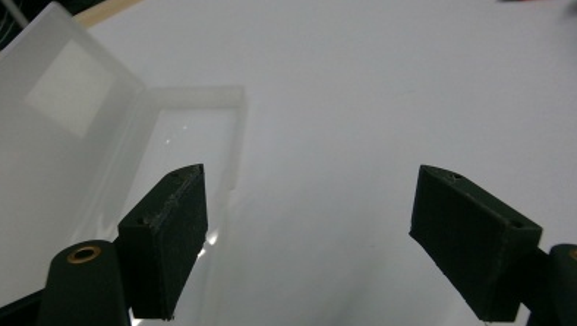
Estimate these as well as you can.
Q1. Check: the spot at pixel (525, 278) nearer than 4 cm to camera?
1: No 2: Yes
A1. 1

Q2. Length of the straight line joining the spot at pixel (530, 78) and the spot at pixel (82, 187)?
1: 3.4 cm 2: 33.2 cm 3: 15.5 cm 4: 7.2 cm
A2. 2

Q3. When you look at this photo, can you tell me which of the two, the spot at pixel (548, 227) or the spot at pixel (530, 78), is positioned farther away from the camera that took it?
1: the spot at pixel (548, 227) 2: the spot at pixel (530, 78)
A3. 2

